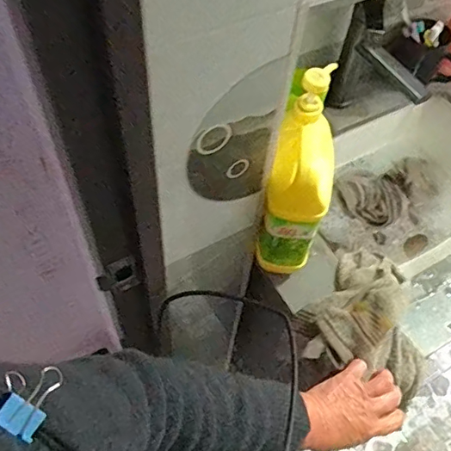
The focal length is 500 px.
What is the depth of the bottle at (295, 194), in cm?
62.3
